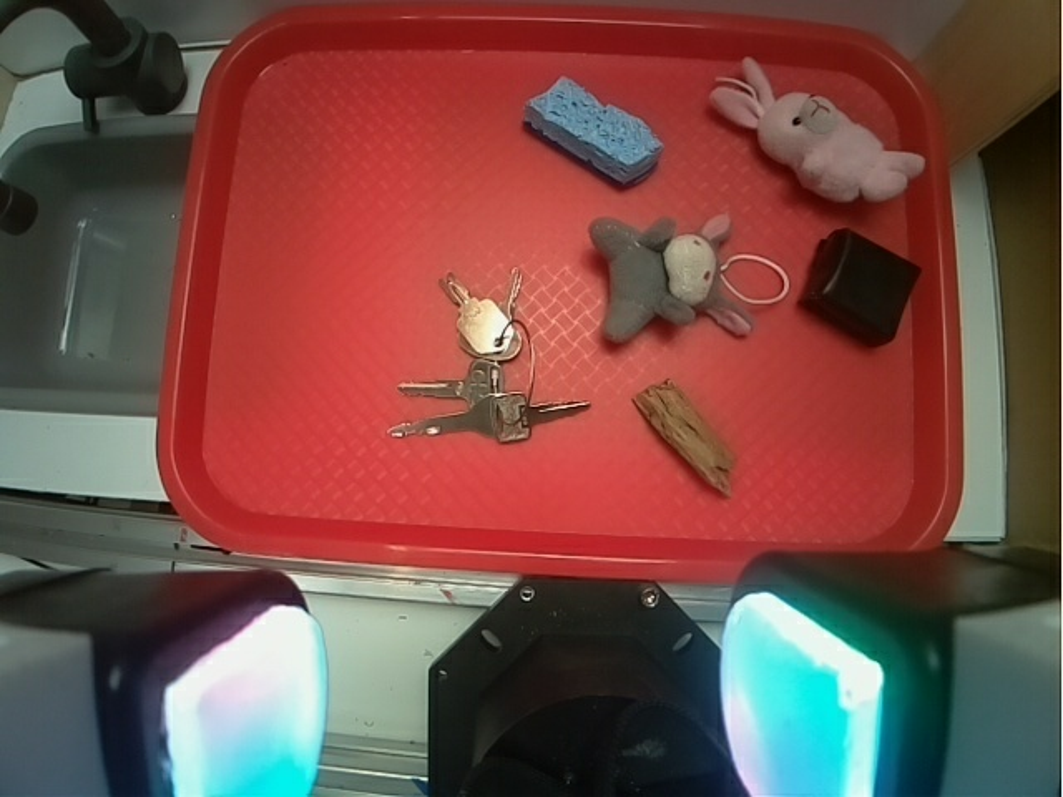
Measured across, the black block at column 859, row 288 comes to 5.0 cm.
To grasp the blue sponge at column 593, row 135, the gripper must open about 3.2 cm.
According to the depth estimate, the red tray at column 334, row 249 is 30.3 cm from the camera.
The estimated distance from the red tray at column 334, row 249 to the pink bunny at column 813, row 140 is 25.8 cm.
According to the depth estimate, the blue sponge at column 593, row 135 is 28.2 cm from the camera.
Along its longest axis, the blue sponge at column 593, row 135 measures 7.3 cm.
